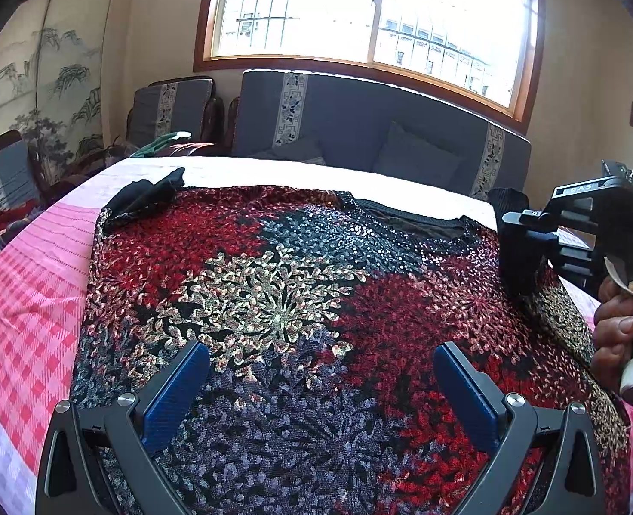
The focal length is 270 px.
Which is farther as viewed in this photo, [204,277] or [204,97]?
[204,97]

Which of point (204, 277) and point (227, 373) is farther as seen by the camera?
point (204, 277)

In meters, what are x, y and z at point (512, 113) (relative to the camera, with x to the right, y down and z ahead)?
(1.212, -0.913, 1.125)

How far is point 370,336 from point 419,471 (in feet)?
0.337

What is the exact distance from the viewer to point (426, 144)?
1040 millimetres

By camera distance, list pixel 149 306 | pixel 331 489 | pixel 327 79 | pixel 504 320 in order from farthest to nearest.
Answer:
pixel 327 79 → pixel 504 320 → pixel 149 306 → pixel 331 489

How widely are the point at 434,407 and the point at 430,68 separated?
174.3 cm

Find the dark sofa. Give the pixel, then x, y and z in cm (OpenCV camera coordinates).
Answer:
[362,124], at (20.7, -61.0, 109.2)

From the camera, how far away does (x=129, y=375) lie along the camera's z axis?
4.93 inches

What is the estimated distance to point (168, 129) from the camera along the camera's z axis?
1163 millimetres

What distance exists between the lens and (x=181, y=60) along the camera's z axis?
1102 mm

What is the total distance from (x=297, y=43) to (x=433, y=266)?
1.647 meters

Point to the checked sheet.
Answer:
(22, 317)

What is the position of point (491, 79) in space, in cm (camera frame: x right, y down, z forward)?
(111.6, -115.8, 112.9)

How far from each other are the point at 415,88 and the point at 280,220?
1.287 m

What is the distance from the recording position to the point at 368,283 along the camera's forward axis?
0.230m

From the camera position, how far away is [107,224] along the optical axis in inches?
9.56

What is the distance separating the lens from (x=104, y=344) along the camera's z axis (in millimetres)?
139

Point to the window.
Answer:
(362, 29)

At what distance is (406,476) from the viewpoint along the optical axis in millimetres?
103
